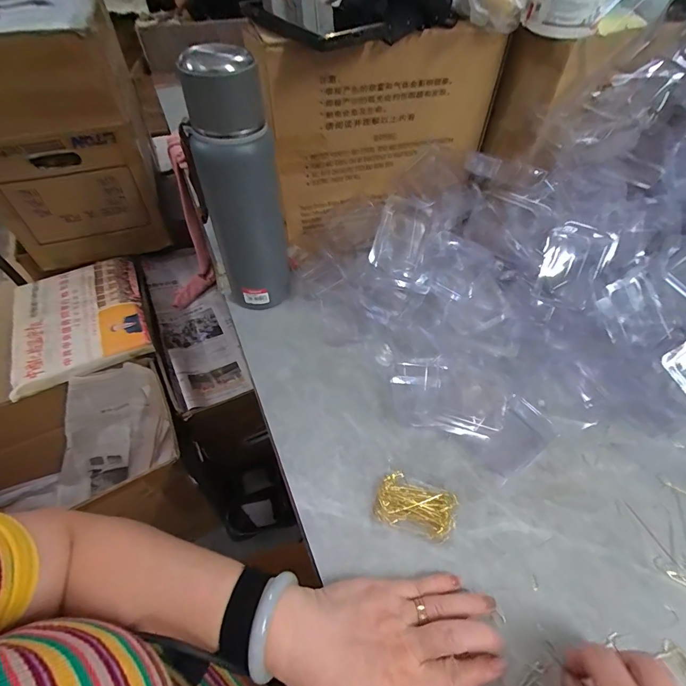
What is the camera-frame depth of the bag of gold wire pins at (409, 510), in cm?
34.7
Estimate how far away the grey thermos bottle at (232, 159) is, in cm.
41.0
